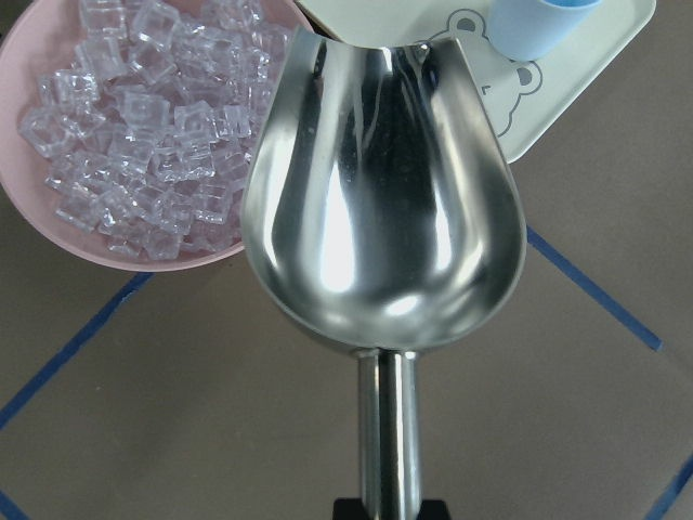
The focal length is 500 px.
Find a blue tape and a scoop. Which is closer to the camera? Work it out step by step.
Blue tape: at (138, 281), depth ~ 37.2 cm
Scoop: at (383, 221), depth ~ 18.4 cm
Depths: 18.4 < 37.2
Closer to the camera: scoop
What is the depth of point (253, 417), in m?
0.362
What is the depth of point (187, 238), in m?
0.329
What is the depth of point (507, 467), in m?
0.365
